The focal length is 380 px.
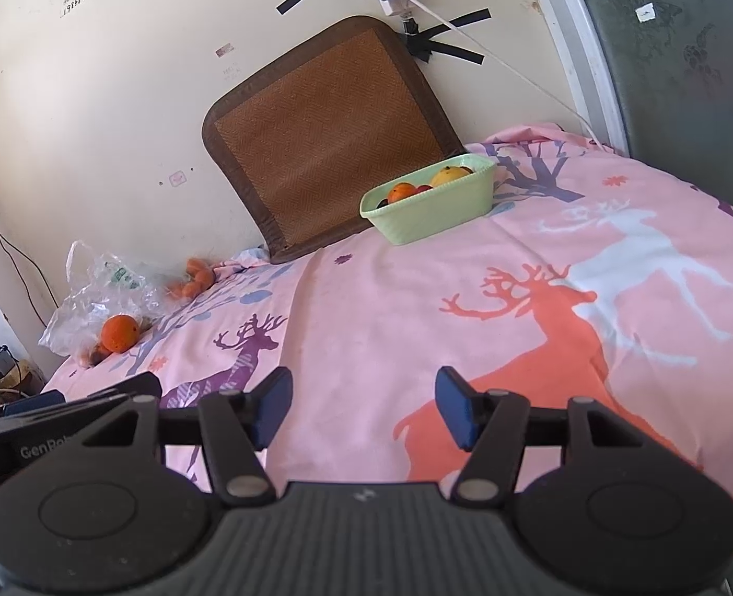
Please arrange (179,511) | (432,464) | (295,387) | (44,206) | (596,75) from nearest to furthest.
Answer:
(179,511), (432,464), (295,387), (596,75), (44,206)

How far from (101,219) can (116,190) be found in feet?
0.282

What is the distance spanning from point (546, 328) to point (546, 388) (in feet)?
0.166

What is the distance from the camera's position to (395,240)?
0.460 m

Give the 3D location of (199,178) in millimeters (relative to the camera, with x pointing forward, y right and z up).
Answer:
(665, -317, 225)

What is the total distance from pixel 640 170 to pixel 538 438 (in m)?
0.425

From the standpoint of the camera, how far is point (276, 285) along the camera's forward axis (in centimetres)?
52.3

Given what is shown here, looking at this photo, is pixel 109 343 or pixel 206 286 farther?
pixel 206 286

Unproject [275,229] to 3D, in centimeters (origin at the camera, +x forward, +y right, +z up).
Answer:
(69.9, -16.9, 12.7)

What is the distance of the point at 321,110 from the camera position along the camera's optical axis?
0.595 metres

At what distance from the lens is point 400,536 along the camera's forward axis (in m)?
0.046

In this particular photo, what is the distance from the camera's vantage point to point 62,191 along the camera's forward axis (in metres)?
0.665

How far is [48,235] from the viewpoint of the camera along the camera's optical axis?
27.98 inches

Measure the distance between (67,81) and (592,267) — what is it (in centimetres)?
97.4

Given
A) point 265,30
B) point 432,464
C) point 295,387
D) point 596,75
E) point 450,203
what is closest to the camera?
point 432,464

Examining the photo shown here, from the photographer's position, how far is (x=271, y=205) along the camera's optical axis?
678 millimetres

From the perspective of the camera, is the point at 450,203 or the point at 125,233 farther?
the point at 125,233

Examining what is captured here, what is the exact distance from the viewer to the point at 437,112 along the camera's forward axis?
0.587m

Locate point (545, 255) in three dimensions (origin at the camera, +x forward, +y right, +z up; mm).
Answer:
(303, 152, 35)

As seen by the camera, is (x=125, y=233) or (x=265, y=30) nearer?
(x=265, y=30)

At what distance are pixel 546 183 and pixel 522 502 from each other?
1.546 ft

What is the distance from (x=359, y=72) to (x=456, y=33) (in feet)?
0.616

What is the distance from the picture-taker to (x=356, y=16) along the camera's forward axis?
1.715 feet
